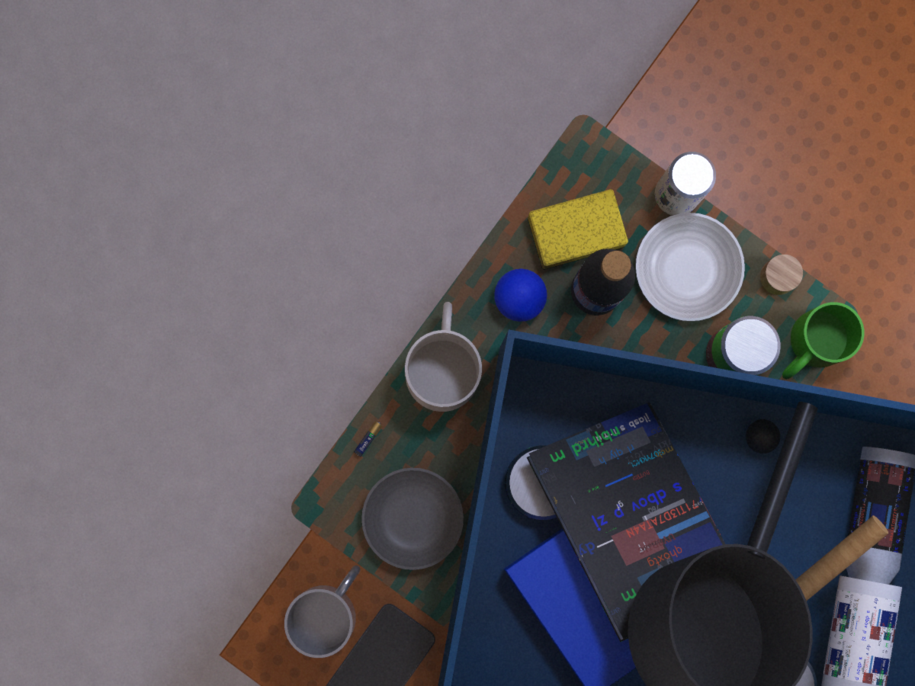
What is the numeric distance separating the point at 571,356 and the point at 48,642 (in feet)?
4.35

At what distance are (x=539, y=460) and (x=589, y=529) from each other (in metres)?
0.10

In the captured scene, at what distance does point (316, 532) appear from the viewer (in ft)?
7.32

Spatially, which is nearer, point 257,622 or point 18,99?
point 257,622

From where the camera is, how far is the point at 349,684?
7.252ft

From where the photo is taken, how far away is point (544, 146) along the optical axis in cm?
317.9

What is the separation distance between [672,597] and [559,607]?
232mm

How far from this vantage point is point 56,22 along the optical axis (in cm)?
318.0

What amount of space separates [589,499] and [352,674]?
13.42 inches

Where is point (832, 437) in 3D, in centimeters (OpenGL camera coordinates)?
(43.6, -10.9, -225.1)

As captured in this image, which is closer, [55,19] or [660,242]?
[660,242]

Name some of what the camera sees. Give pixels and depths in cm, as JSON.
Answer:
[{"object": "can", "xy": [685, 183], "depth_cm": 214.1}]

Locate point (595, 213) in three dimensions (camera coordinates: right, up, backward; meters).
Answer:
(0.160, 0.149, -2.232)

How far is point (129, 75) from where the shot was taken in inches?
125.01

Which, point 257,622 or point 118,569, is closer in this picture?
point 257,622

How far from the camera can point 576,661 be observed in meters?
2.17

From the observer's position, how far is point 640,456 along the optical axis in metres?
2.18

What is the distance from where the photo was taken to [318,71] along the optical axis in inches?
125.28
